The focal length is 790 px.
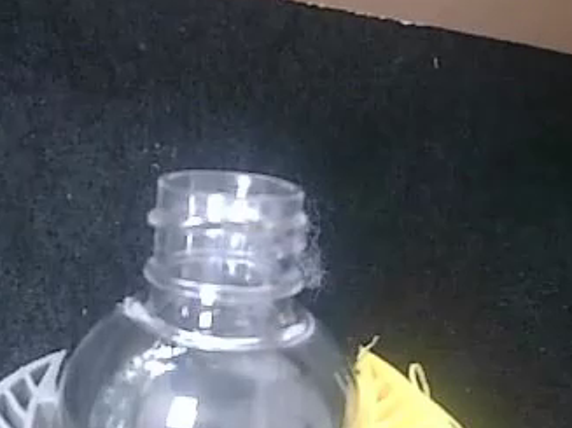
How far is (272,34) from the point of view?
6.31 inches

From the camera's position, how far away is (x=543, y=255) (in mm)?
160

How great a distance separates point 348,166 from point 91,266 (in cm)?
5.4

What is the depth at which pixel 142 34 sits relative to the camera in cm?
15.8

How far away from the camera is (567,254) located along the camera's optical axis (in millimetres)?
160

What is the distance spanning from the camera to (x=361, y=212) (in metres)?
0.16

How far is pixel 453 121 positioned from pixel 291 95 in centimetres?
3.2

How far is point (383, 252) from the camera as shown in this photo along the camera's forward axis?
6.17 inches

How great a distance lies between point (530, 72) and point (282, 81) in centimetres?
4.9

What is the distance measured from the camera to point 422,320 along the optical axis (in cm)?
15.6

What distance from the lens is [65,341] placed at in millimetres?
148

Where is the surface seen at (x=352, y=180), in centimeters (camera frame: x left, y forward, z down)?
(-1.3, 15.8, -0.6)

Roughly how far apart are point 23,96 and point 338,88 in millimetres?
62

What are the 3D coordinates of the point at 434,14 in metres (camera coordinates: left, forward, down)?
(-0.028, 0.156, -0.037)
